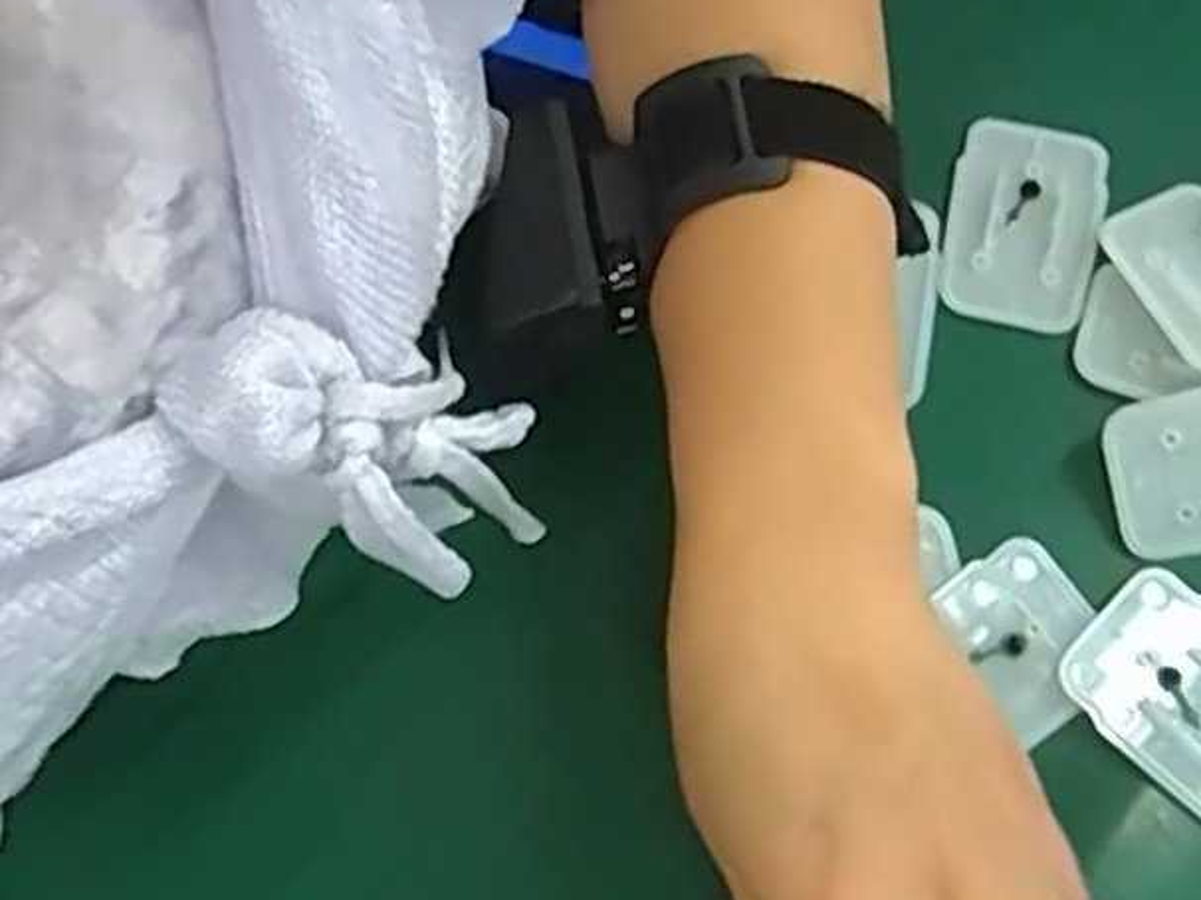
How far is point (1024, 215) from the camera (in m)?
0.371
